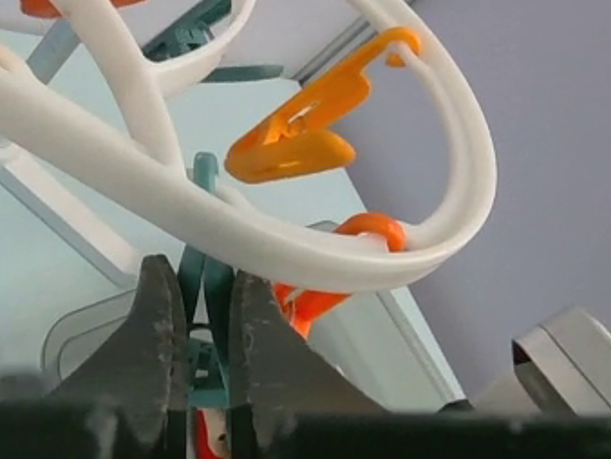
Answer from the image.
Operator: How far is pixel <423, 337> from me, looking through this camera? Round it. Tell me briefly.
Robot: The depth is 39 inches.
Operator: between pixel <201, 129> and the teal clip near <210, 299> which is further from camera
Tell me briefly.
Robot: Pixel <201, 129>, it's more distant.
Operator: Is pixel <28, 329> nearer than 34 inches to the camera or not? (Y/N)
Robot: Y
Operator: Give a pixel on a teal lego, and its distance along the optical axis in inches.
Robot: No teal lego in view, so I can't say.
